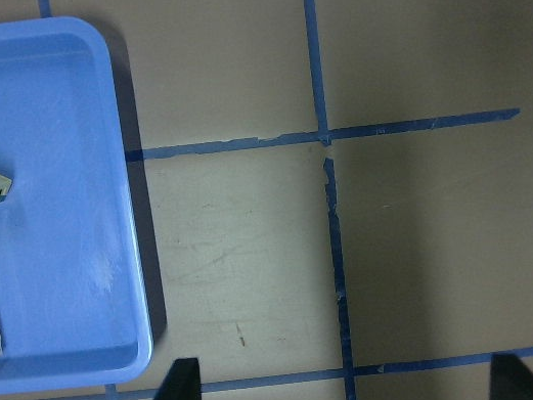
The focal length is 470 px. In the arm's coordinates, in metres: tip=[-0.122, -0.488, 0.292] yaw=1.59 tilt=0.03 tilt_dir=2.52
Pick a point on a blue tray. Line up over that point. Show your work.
Blue tray: at (59, 275)
Going straight down, the gripper lands at: (314, 227)
Gap right in the picture ≈ -0.248 m
Gap up in the picture ≈ -0.040 m
Picture right, in the arm's axes = (cos(yaw), sin(yaw)) = (cos(1.59), sin(1.59)) = (-0.019, 1.000)
Picture up, in the arm's axes = (-sin(yaw), cos(yaw)) = (-1.000, -0.019)
Move = gap right × picture right + gap up × picture up = -0.248 × (-0.019, 1.000) + (-0.040) × (-1.000, -0.019) = (0.045, -0.247) m
New position = tip + move = (-0.122, -0.488) + (0.045, -0.247) = (-0.077, -0.735) m
Distance to move = √(0.045² + (-0.247)²) = 0.251 m
Lined up before moving (within 0.02 m)? 0.251 ≥ 0.02, so no
